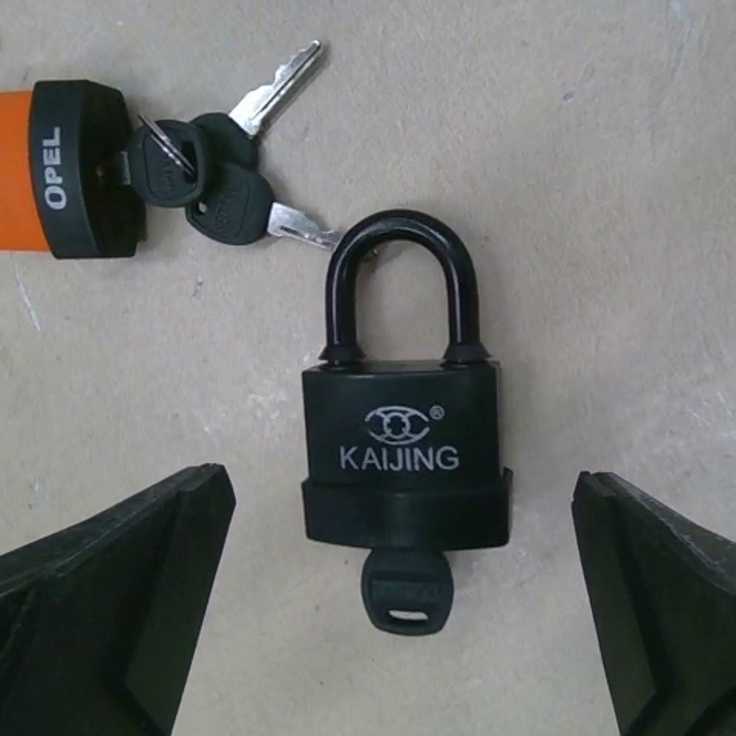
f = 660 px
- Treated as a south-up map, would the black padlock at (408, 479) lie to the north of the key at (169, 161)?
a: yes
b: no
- a
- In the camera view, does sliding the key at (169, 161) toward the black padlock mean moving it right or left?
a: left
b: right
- b
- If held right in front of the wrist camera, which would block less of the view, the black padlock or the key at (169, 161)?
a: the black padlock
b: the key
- b
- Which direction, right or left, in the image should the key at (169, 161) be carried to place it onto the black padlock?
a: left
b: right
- b
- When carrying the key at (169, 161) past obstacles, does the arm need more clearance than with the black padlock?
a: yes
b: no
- b
